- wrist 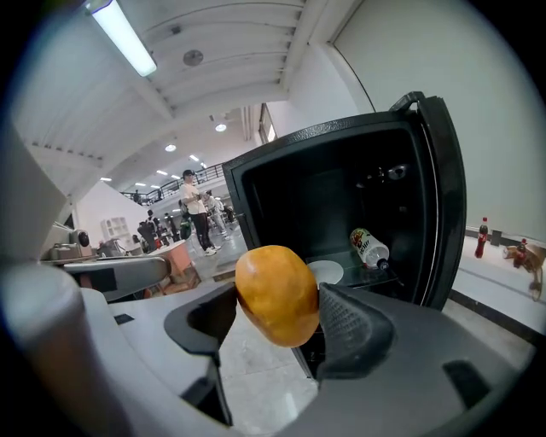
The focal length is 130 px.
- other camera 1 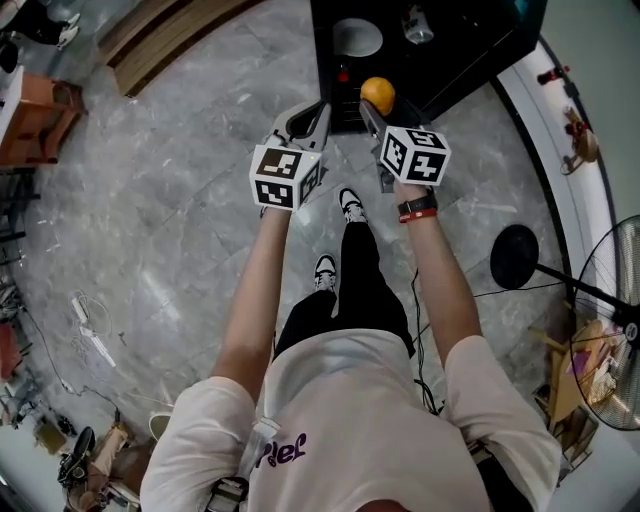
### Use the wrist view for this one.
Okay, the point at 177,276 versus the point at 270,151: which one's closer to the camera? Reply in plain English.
The point at 270,151 is closest.

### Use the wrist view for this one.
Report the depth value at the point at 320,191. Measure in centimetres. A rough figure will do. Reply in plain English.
51 cm or so.

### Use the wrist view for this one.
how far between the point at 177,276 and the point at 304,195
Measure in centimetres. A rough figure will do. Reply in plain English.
Best guess: 243 cm.

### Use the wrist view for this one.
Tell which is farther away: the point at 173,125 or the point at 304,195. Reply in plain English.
The more distant is the point at 173,125.

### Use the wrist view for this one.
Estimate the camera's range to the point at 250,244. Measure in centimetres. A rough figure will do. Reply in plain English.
Approximately 27 cm.

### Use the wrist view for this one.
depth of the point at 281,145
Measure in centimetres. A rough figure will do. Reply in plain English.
About 21 cm.

